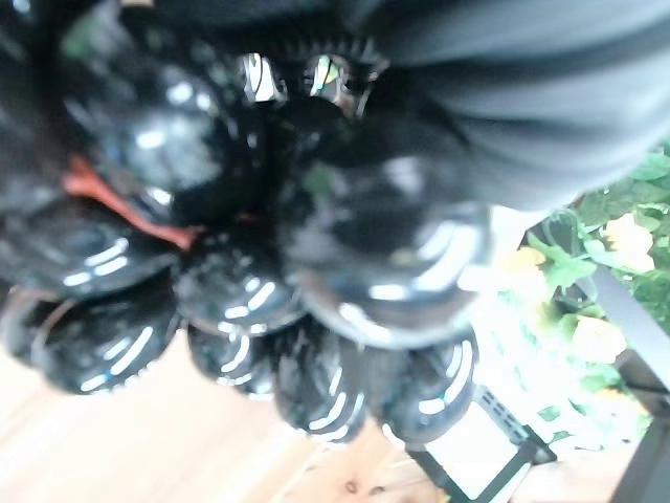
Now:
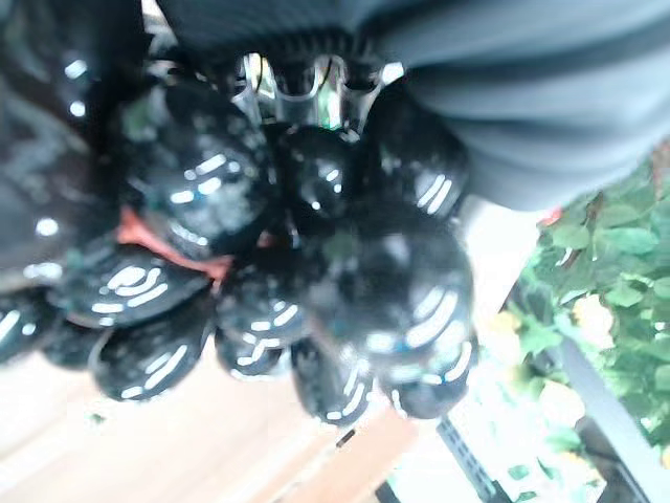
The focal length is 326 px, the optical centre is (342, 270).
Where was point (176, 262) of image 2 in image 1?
moved
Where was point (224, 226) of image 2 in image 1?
moved
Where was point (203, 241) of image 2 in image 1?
moved
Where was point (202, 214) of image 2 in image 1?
moved
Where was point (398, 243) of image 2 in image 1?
moved
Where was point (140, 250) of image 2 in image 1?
moved
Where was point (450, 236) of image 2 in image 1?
moved
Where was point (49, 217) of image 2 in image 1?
out of view
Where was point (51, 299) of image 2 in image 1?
out of view
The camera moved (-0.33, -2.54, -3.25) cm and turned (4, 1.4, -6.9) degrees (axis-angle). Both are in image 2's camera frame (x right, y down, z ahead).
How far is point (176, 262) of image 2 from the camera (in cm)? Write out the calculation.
In image 1: it moved, so can't triangulate
Estimated depth ≈ 6.3 cm
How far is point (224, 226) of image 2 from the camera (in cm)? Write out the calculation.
In image 1: it moved, so can't triangulate
Estimated depth ≈ 5.9 cm
